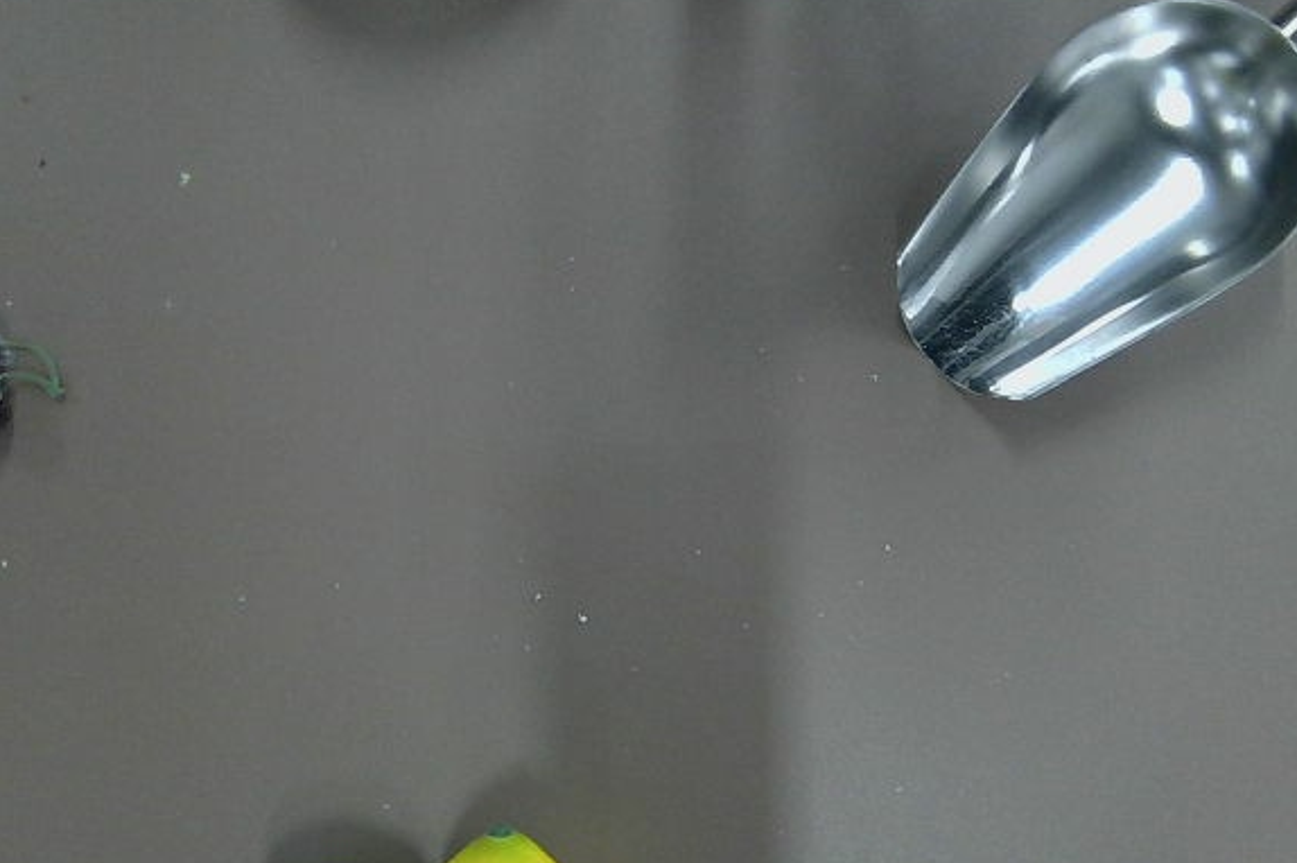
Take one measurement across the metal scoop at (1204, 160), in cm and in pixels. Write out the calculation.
Real size ≈ 9.4 cm
Opposite edges: (1114, 17), (1265, 258)
Size in the image = sqrt((1265 - 1114)^2 + (258 - 17)^2) = 284 px
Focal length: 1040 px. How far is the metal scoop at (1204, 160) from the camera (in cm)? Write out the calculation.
Depth = focal length * real size / size in the image = 1040 * 9.4 / 284 = 34.4 cm
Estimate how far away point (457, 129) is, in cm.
41.6
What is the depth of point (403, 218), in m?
0.417
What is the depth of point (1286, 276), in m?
0.368
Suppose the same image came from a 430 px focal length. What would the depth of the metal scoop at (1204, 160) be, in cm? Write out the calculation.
Depth = focal length * real size / size in the image = 430 * 9.4 / 284 = 14.2 cm
